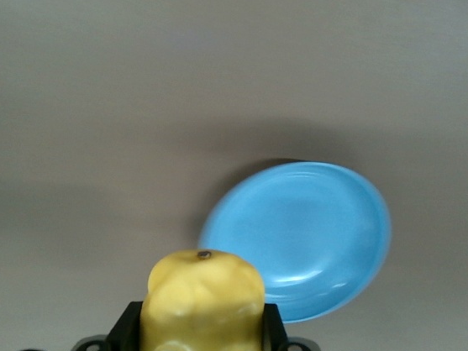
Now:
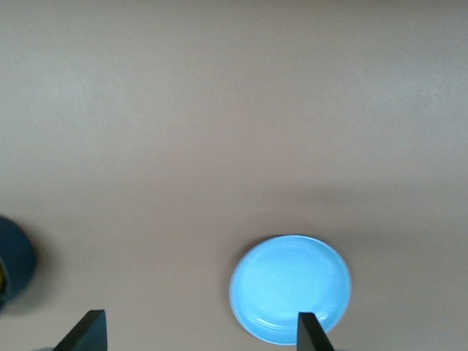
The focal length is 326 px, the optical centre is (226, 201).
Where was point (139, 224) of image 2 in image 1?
[44, 111]
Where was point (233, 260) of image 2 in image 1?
[211, 194]
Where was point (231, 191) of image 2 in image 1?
[224, 69]
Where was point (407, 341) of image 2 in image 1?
[428, 322]
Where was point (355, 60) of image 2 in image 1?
out of view
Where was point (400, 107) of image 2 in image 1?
out of view
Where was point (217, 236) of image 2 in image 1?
[189, 150]
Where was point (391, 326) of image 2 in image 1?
[414, 303]
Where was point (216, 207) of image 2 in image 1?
[193, 97]
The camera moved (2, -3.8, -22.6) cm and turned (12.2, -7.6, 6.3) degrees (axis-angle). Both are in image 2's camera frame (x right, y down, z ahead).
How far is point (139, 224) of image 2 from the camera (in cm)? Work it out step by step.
In image 1: (44, 111)
Lens distortion: small
With the camera's turn undone = (44, 111) rotated by (-12.2, 7.6, -6.3) degrees = (97, 202)
Parallax in x = 97 - 139 = -42 px
Pixels from centre = 97 - 226 = -129 px
Depth = (focal length * move right - pixels from centre * move ahead) / parallax = (326 * 2 - (-129) * (-22.6)) / (-42) = (652 - 2915.4) / (-42) = -2263.4 / (-42) = 53.9 cm
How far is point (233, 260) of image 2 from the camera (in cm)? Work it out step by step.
In image 1: (211, 194)
Lens distortion: small
With the camera's turn undone = (211, 194) rotated by (-12.2, 7.6, -6.3) degrees = (258, 264)
Parallax in x = 258 - 233 = 25 px
Pixels from centre = 258 - 226 = 32 px
Depth = (focal length * move right - pixels from centre * move ahead) / parallax = (326 * 2 - 32 * (-22.6)) / 25 = (652 - (-723.2)) / 25 = 1375.2 / 25 = 55.0 cm
